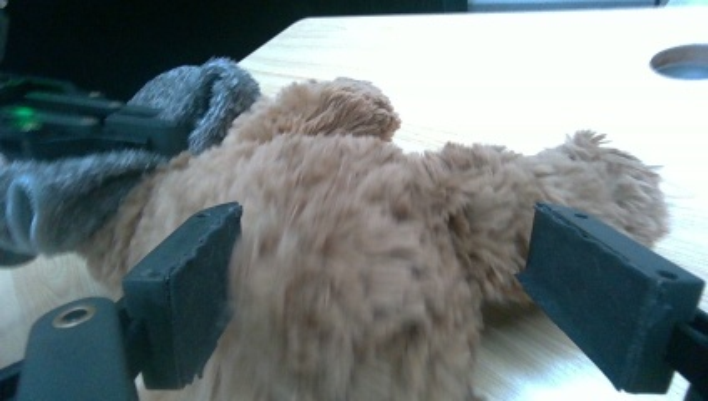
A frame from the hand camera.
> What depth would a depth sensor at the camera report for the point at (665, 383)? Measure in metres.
0.067
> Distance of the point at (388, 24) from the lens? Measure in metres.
0.497
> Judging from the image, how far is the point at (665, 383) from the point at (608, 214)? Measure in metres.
0.105
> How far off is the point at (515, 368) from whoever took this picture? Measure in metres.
0.165
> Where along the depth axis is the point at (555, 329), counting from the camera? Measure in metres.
0.172
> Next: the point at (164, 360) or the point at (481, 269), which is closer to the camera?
point at (164, 360)
